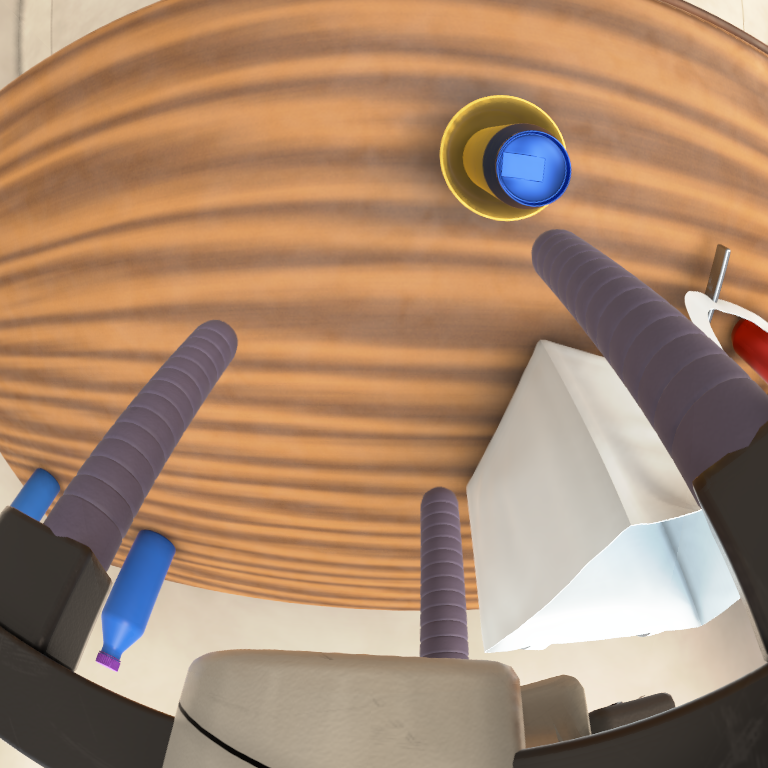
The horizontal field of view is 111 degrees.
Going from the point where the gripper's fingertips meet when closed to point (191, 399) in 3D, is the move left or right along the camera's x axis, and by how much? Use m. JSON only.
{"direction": "left", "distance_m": 0.059}

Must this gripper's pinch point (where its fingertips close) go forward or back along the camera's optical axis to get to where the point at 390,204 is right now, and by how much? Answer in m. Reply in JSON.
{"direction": "forward", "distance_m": 0.161}

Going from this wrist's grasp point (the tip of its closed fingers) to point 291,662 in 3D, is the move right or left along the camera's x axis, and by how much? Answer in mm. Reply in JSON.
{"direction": "left", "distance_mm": 16}

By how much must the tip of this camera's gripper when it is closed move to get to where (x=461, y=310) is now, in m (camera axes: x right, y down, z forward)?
(0.065, -0.064, 0.213)

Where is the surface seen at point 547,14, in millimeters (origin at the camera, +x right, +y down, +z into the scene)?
(129, -291, 194)

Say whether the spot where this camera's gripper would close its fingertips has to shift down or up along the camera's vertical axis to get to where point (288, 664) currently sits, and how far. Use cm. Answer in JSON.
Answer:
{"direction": "down", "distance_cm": 3.4}

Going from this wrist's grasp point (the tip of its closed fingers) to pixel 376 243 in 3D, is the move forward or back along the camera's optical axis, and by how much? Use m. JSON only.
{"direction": "forward", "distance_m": 0.181}

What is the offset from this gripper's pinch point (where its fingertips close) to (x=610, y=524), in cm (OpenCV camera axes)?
(12.9, 8.8, 5.8)

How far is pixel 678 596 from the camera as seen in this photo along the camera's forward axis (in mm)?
368

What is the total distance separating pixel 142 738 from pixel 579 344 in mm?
415

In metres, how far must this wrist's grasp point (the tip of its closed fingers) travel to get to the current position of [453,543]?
0.069

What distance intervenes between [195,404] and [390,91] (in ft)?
0.918

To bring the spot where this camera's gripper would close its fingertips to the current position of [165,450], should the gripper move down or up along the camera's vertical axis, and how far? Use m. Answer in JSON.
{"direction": "down", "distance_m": 0.020}

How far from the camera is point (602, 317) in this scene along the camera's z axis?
65 mm

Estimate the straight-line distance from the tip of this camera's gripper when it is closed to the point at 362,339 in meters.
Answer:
0.240

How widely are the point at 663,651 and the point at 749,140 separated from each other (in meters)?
1.237

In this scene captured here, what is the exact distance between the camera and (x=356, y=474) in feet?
1.595

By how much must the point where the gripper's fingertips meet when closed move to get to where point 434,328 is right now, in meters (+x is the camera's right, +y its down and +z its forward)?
(0.041, -0.048, 0.225)

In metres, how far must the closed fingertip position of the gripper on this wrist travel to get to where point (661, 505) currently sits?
0.199

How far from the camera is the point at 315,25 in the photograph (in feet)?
0.703
